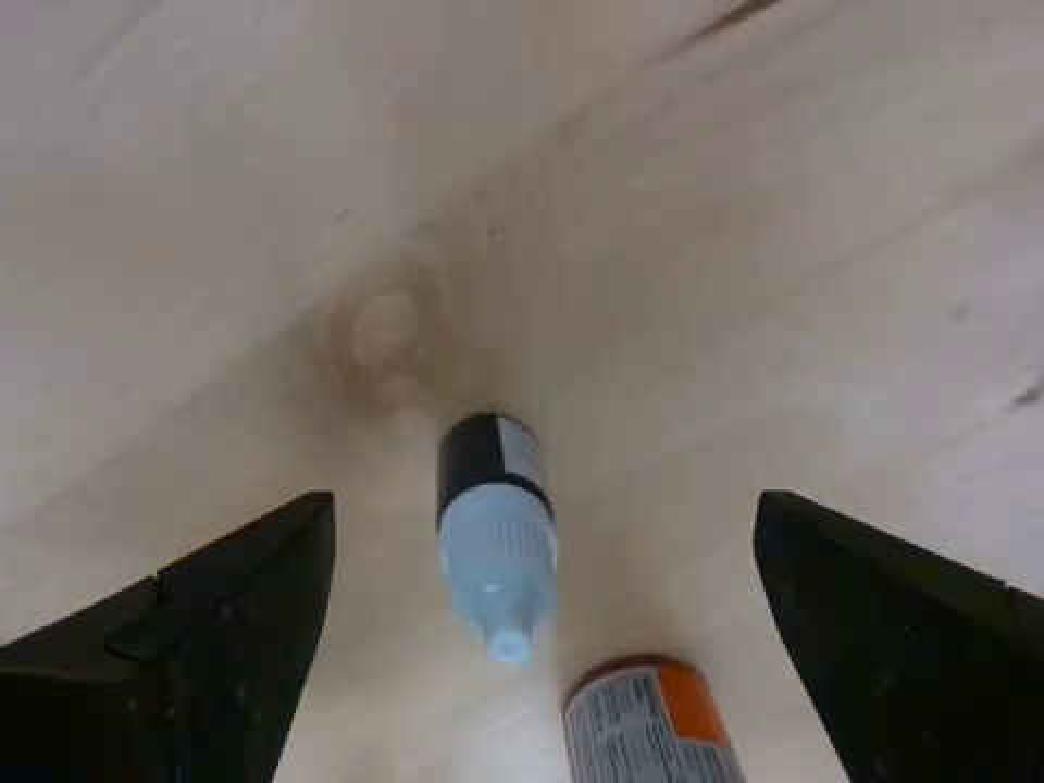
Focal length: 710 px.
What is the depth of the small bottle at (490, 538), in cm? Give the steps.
Real size ≈ 1.8 cm
Endpoints: (438, 538), (555, 538)
Apparent size = 555 - 438 = 117 px
Depth = focal length × real size / apparent size = 710 × 1.8 / 117 = 10.9 cm
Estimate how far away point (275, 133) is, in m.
0.107
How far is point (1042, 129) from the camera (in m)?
0.110
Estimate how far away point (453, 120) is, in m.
0.107
